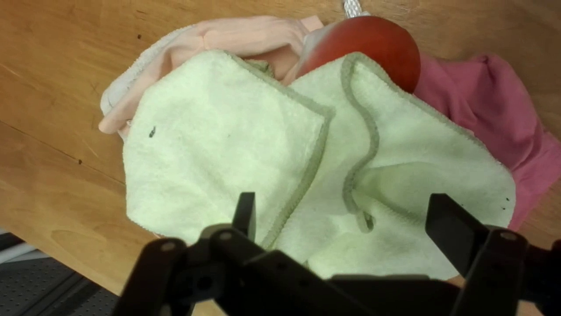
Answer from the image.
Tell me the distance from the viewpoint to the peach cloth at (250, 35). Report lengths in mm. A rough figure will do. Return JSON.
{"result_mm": 263}
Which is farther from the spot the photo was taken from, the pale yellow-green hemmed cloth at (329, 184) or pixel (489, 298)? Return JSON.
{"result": "pale yellow-green hemmed cloth at (329, 184)"}
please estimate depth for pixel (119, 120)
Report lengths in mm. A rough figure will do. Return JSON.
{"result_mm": 335}
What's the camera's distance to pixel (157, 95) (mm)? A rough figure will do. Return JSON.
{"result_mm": 243}
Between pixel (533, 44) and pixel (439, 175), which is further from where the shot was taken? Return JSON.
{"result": "pixel (533, 44)"}
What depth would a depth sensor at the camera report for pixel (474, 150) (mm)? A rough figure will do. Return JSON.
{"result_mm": 192}
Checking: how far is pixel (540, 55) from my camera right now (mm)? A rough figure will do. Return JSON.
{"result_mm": 245}
